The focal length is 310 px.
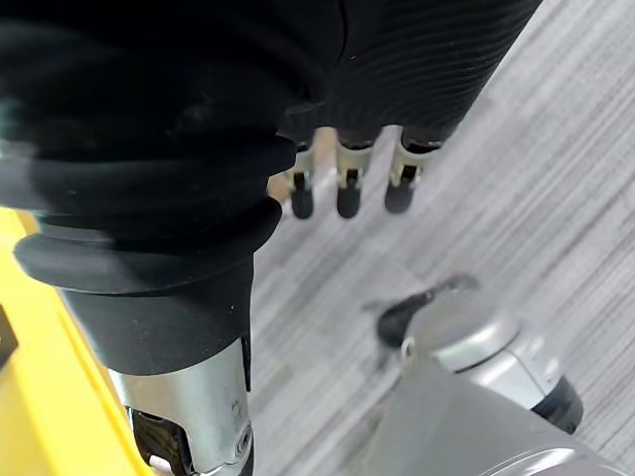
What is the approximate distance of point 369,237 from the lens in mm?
576

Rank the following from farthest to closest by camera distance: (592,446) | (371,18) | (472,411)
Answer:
(592,446) > (472,411) > (371,18)

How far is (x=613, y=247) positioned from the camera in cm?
48.4

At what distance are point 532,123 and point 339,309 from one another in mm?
455

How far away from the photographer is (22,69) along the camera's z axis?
37 mm

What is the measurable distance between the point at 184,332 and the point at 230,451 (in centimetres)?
3.4

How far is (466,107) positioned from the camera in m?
0.11

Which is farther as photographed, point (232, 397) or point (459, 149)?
point (459, 149)

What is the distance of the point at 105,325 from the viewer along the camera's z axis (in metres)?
0.06

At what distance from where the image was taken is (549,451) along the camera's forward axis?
0.465 feet

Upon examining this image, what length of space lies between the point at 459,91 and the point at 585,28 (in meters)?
0.68

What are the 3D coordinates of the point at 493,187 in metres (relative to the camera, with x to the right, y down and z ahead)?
(0.298, -0.085, 0.537)

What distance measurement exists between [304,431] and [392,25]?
62.8cm

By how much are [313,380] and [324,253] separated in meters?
0.24

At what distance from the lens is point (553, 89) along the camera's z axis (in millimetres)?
534

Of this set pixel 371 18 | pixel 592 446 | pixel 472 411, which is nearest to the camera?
pixel 371 18

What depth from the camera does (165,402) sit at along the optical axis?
6.1 cm

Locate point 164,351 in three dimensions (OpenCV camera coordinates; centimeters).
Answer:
(-3.1, 2.3, 6.0)

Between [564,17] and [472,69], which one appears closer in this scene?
[472,69]

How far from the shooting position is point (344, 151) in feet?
0.57

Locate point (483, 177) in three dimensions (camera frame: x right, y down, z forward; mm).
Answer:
(285, -102, 543)

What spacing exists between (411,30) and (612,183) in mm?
613

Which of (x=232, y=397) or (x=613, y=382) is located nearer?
(x=232, y=397)
